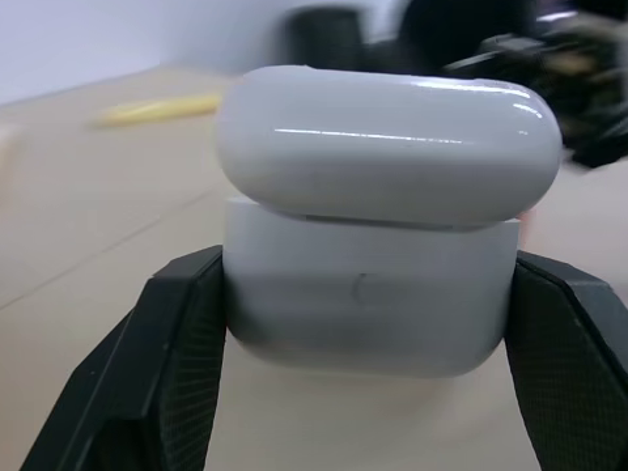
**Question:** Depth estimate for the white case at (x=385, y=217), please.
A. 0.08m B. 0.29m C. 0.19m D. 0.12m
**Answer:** A

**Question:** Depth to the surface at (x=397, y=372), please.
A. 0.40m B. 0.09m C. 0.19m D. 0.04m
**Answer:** B

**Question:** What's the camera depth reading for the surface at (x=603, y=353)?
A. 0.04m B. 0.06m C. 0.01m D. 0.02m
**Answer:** B

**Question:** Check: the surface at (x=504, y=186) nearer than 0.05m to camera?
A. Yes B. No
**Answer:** B

